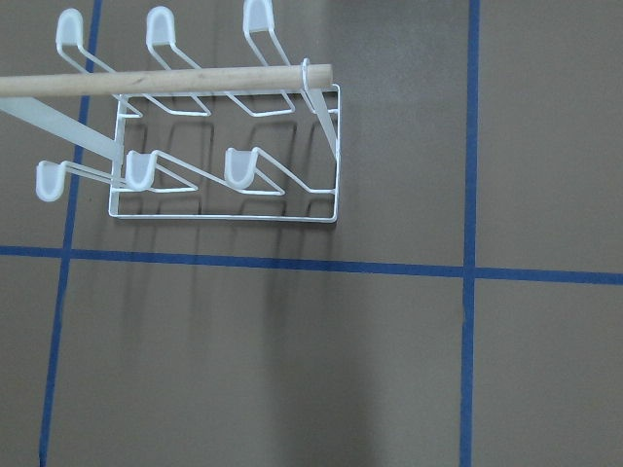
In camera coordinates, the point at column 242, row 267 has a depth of 17.1 in.
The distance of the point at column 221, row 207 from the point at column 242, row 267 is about 2.5 in.
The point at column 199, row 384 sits 16.8 in from the camera.
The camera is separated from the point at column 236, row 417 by 16.4 in.
